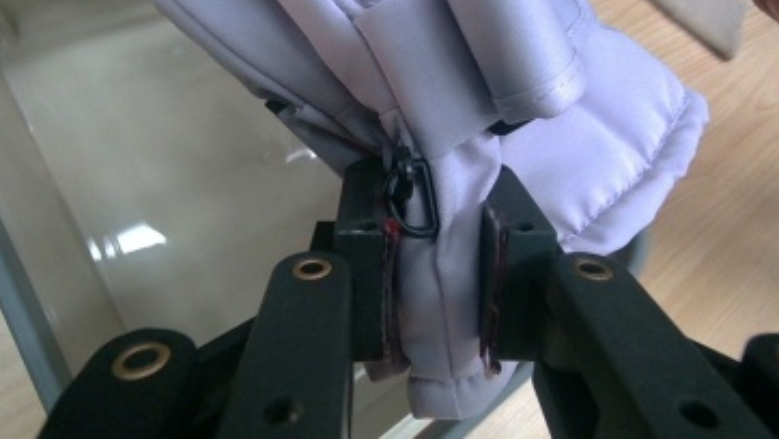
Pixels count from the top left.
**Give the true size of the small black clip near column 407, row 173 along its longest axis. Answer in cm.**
1.7 centimetres.

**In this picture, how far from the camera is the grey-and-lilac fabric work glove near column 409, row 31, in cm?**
8.0 centimetres.

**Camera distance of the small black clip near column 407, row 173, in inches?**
3.4 inches.

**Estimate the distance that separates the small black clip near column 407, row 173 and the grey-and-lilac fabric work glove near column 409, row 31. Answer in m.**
0.025 metres.

